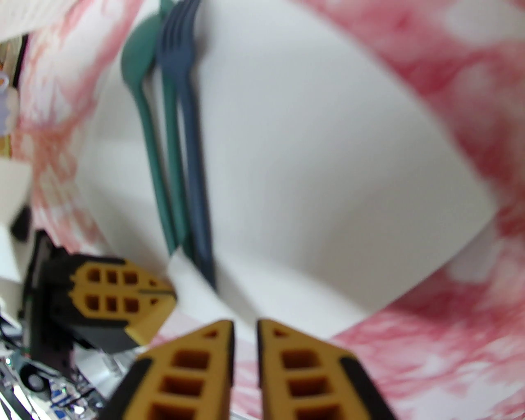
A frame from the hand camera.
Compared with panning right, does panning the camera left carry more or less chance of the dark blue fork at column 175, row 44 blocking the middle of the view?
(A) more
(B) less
(A)
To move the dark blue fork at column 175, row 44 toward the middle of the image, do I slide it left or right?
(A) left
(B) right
(B)
